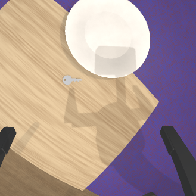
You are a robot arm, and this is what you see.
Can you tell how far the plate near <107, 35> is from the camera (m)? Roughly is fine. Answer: The plate near <107, 35> sits about 0.30 m away.
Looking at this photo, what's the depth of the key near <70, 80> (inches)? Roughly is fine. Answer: Its depth is about 12 in.
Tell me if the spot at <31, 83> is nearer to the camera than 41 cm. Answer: Yes
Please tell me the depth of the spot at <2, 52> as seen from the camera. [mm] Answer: Looks like 247 mm.
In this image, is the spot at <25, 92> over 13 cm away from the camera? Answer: Yes
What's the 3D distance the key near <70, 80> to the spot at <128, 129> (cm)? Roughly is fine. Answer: It comes to 19 cm.
